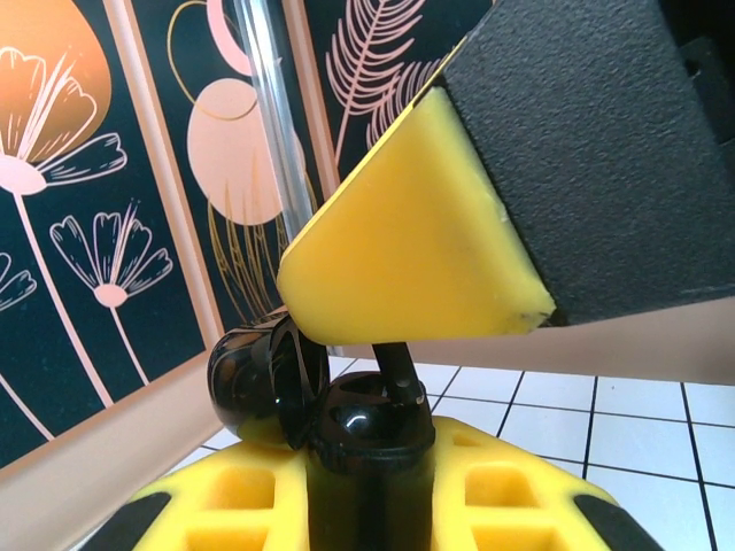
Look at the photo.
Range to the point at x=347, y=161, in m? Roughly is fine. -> 0.82 metres.
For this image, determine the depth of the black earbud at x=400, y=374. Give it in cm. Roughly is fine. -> 8 centimetres.
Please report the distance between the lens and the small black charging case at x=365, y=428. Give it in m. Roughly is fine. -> 0.07 metres.
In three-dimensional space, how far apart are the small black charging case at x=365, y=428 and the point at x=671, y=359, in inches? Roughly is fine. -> 29 inches.
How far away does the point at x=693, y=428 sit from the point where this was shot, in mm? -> 503 millimetres.
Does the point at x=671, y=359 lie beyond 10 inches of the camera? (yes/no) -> Yes.
